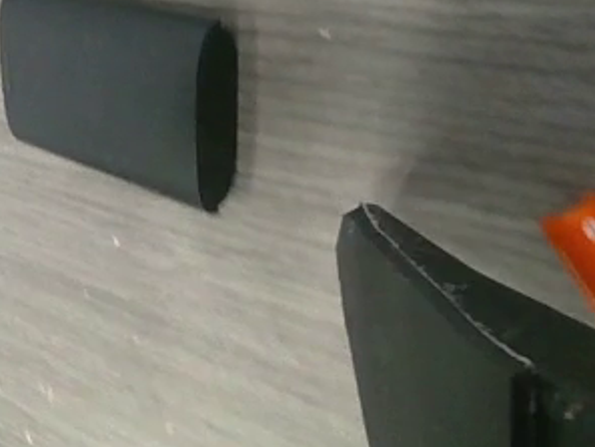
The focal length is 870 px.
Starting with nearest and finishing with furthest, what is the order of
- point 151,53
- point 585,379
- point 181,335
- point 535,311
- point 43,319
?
point 585,379
point 535,311
point 151,53
point 181,335
point 43,319

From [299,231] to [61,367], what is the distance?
0.094 m

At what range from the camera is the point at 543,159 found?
144 mm

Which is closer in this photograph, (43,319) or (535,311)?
(535,311)

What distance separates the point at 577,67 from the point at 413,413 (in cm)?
5.9

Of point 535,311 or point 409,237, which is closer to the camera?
point 535,311

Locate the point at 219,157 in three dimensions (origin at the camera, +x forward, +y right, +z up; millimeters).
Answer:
(172, -16, 13)

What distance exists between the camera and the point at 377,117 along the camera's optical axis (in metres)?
0.156

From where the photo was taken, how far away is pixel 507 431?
84 millimetres

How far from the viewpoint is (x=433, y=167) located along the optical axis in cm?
15.4

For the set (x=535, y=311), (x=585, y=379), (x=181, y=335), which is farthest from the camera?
(x=181, y=335)

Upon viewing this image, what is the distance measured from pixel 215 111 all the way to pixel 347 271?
0.043 metres

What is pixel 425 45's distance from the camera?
0.146m

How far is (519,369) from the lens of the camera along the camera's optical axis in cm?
8.3

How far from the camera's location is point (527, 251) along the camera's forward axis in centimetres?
15.1

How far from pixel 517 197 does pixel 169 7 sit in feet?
0.248

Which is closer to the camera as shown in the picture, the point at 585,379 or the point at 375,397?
the point at 585,379

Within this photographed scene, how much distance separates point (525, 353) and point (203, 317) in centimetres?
11.8

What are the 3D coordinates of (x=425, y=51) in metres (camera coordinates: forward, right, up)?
(0.147, 0.021, 0.029)

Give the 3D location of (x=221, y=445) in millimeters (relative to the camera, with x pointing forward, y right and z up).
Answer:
(210, -19, -52)

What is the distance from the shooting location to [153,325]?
0.679ft

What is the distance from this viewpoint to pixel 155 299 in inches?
8.01
